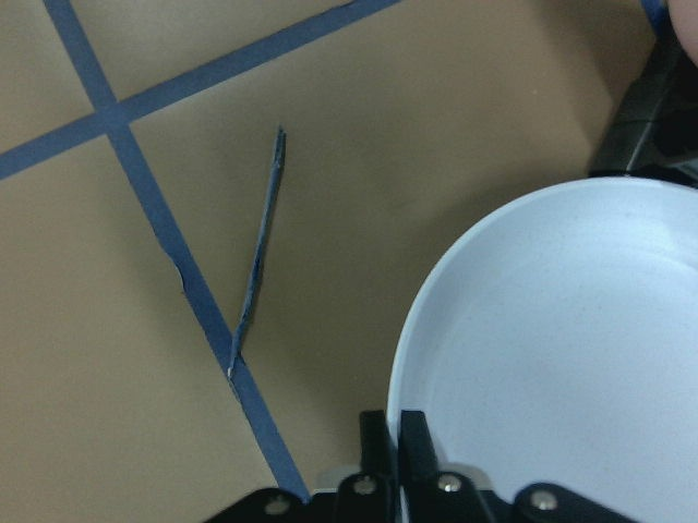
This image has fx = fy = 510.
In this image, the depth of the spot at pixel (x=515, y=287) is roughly 19.8 centimeters.
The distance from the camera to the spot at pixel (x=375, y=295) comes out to 22.3 centimeters.
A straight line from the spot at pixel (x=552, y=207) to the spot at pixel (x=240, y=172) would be 12.6 centimeters long.
